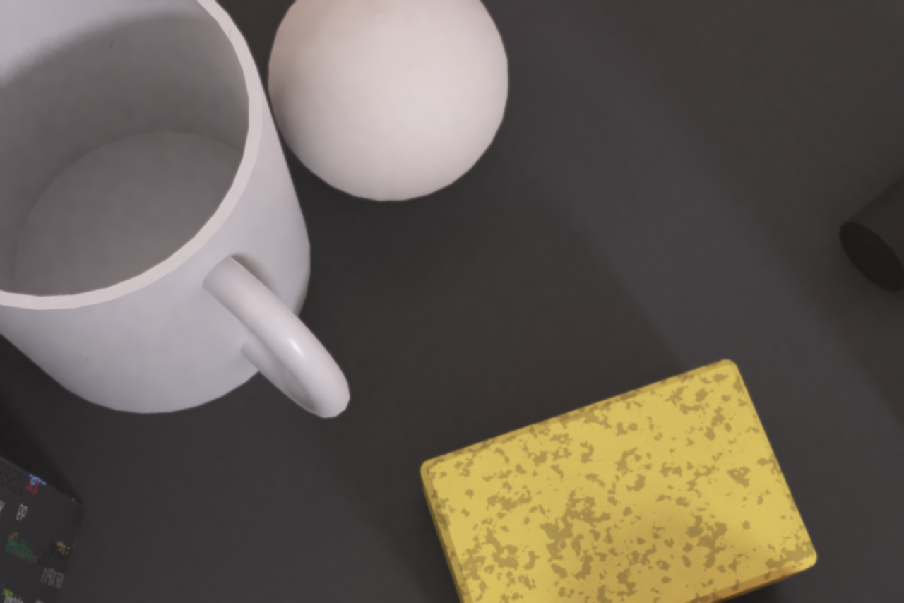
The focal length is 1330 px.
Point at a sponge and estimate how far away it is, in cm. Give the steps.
Position in the image: (622, 502)
Opposite edges: (451, 573), (777, 462)
Apparent span = sqrt((777 - 451)^2 + (573 - 462)^2) = 344 px
Physical span ≈ 8.5 cm
Distance = focal length * physical span / apparent span = 1330 * 8.5 / 344 = 32.9 cm
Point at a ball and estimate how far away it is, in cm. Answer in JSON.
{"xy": [388, 91], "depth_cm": 33.9}
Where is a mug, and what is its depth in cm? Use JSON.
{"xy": [135, 189], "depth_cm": 39.4}
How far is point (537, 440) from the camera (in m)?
0.333
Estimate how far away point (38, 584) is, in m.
0.343
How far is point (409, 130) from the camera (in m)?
0.344
